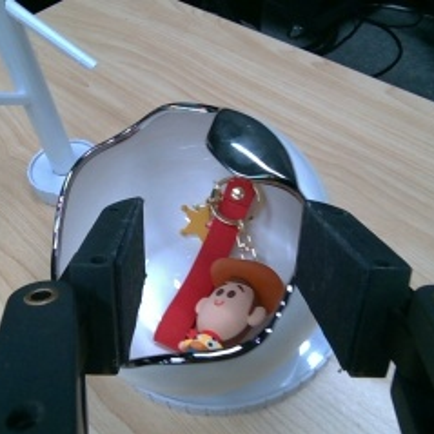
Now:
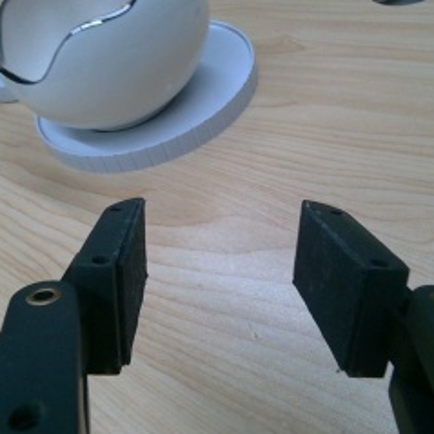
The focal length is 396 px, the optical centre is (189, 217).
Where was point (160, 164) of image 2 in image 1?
[212, 416]
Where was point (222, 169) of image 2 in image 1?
out of view
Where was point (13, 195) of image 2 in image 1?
hidden
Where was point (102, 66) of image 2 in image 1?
[187, 385]
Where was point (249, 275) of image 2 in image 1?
out of view
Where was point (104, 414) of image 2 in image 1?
out of view
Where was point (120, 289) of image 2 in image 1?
on the gripper
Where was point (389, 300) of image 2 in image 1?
on the gripper
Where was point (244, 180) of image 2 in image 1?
out of view
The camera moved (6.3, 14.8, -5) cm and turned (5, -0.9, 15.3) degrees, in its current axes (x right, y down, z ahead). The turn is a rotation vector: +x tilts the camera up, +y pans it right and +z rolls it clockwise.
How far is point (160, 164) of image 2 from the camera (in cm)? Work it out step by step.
In image 1: (212, 416)
Lens distortion: small
Corrected for the turn = (212, 416) rotated by (-5, 0.9, -15.3) degrees = (279, 447)
Shift in y = 447 - 164 = 283 px
Pixels from centre = 447 - 217 = 230 px
Depth = (focal length * move down - pixels from centre * move ahead) / shift = (396 * 14.8 - 230 * (-5)) / 283 = (5860.8 - (-1150)) / 283 = 7010.8 / 283 = 24.8 cm
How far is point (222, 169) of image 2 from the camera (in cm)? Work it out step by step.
In image 1: out of view, so can't triangulate
Estimated depth: about 23.0 cm
